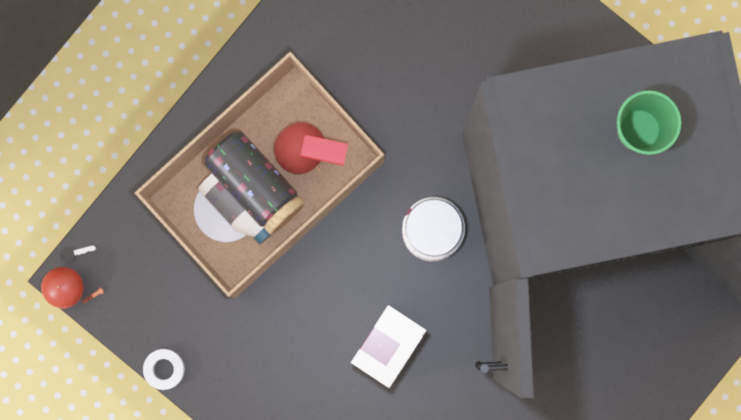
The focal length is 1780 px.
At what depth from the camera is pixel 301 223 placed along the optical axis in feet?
8.696

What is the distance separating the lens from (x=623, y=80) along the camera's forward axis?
205.6 cm

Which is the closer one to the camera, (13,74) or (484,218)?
(484,218)

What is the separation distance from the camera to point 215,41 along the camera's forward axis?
3.312 meters

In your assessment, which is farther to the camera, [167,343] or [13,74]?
[13,74]

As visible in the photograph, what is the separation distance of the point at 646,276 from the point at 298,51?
618mm

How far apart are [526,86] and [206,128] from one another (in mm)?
639

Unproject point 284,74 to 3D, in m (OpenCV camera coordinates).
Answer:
(-0.128, -0.201, 2.652)

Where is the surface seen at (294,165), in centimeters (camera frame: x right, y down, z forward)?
(-11.1, -6.4, 259.1)

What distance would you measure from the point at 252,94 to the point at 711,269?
71.2 centimetres

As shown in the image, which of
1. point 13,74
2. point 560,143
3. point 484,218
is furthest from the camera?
point 13,74

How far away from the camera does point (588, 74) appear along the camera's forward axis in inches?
81.00

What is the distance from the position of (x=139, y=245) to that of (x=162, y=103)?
0.699 meters

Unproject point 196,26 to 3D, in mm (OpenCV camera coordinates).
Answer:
(-325, -341, 3315)

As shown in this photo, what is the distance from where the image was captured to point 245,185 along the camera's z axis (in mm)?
2539

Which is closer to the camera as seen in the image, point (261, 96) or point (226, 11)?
point (261, 96)

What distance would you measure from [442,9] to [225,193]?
43.0 centimetres

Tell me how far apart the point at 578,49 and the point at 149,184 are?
0.670 meters

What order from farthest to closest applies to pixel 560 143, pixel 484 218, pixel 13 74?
pixel 13 74 > pixel 484 218 > pixel 560 143

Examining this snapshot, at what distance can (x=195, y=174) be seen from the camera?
8.718ft

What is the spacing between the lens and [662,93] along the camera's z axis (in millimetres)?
2055

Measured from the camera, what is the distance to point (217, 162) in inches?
100.27

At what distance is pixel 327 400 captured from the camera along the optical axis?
103.83 inches
